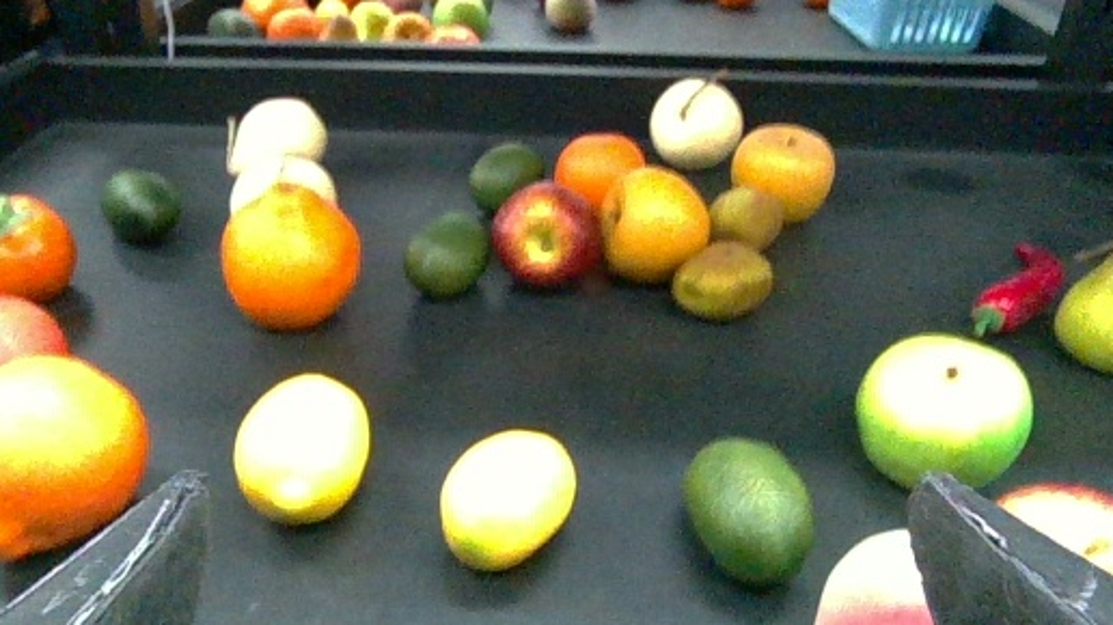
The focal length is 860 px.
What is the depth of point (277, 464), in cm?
43.3
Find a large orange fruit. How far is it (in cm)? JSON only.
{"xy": [35, 451], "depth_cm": 39.6}
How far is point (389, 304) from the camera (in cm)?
66.2
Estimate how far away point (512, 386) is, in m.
0.576
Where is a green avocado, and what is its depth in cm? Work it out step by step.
Location: (751, 509)
Edges: (702, 451), (799, 569)
Apparent span = sqrt((799 - 702)^2 + (569 - 451)^2) = 153 px
True span ≈ 7.3 cm
Distance = focal length * true span / apparent span = 860 * 7.3 / 153 = 41.0 cm
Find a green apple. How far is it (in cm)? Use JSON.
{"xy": [943, 406], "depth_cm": 44.4}
